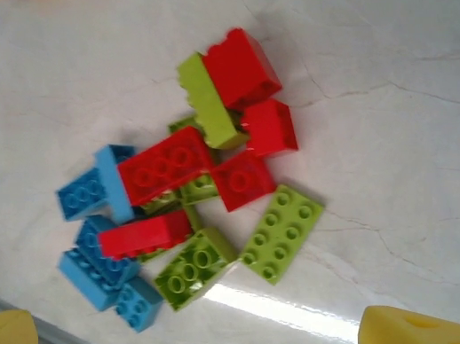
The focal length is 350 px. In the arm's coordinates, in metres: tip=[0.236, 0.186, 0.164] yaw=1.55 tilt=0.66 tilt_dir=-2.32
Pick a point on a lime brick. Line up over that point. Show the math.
Lime brick: pixel (288, 221)
Where the gripper would land: (315, 239)
Offset right in the image ≈ -0.015 m
Offset up in the image ≈ 0.012 m
Image right, in the arm's axes = (cos(yaw), sin(yaw)) = (cos(1.55), sin(1.55)) = (0.021, 1.000)
Image up, in the arm's axes = (-sin(yaw), cos(yaw)) = (-1.000, 0.021)
Move = offset right · image right + offset up · image up = -0.015 · (0.021, 1.000) + 0.012 · (-1.000, 0.021) = (-0.012, -0.015) m
Goal = tip + move = (0.236, 0.186) + (-0.012, -0.015) = (0.224, 0.171) m
Length of the move = √((-0.012)² + (-0.015)²) = 0.019 m
Lined up before moving (within 0.02 m)? 0.019 < 0.02, so yes
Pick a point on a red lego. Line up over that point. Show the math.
Red lego: pixel (242, 178)
Where the gripper would land: (315, 239)
Offset right in the image ≈ -0.042 m
Offset up in the image ≈ 0.040 m
Image right, in the arm's axes = (cos(yaw), sin(yaw)) = (cos(1.55), sin(1.55)) = (0.021, 1.000)
Image up, in the arm's axes = (-sin(yaw), cos(yaw)) = (-1.000, 0.021)
Move = offset right · image right + offset up · image up = -0.042 · (0.021, 1.000) + 0.040 · (-1.000, 0.021) = (-0.041, -0.041) m
Goal = tip + move = (0.236, 0.186) + (-0.041, -0.041) = (0.195, 0.145) m
Length of the move = √((-0.041)² + (-0.041)²) = 0.058 m
Lined up before moving (within 0.02 m)? 0.058 ≥ 0.02, so no
